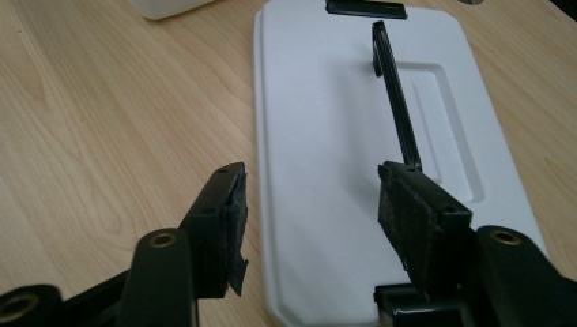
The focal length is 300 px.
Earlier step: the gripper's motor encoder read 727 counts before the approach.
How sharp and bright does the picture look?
Slightly soft, moderately lit

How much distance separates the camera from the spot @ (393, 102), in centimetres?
17.0 centimeters

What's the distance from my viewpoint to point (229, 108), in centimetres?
21.7 centimeters

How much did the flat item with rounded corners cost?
The photo can't show what it cost.

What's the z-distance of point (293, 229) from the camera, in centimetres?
16.4 centimeters

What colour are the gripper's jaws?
The gripper's jaws are black.

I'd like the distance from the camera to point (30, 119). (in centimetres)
18.9 centimeters

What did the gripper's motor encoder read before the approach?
727 counts

